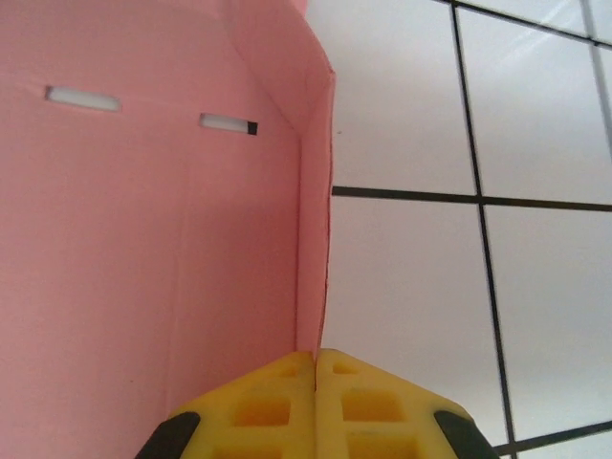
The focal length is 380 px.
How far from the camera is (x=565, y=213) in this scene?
18.3cm

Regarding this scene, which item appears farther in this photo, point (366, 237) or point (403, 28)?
point (403, 28)

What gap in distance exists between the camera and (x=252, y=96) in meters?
0.134

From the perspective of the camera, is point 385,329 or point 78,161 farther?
point 385,329

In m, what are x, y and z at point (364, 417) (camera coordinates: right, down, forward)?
(0.011, 0.036, 0.073)

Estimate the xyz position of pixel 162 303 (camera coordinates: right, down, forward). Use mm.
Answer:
(-43, 21, 112)

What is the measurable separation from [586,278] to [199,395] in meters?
0.182

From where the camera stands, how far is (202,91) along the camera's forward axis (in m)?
0.128

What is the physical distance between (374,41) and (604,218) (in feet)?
0.488

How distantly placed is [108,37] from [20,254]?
0.239ft

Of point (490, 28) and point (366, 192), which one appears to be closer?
point (366, 192)

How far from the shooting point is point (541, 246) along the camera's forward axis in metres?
0.173

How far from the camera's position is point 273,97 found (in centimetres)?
13.7

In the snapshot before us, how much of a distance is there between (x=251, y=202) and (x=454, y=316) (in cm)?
9.1

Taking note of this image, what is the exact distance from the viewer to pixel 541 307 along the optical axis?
6.55 inches

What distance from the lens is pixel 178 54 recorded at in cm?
12.7

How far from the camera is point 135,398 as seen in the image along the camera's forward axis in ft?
0.343

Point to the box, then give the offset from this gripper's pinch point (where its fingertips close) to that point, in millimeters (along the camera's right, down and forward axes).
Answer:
(143,268), offset (-50, -24, 19)
